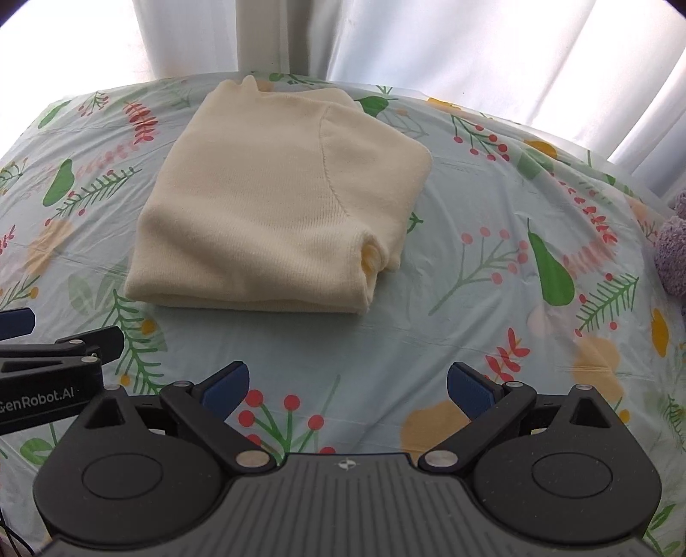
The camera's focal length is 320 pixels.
- How far is point <363, 367> located from point <85, 398> (cm)? Format: JSON
- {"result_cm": 17.7}
- For this image, determine the depth of point <363, 367>. In cm, please. Format: JSON
- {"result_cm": 22.3}
- Looking at this photo, what's the depth of point <420, 141> (cm)? Format: JSON
- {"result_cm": 34.1}
- Measure how far point <269, 146> and point <420, 141> are from each other. In cm, please. Format: JSON
- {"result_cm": 18.4}
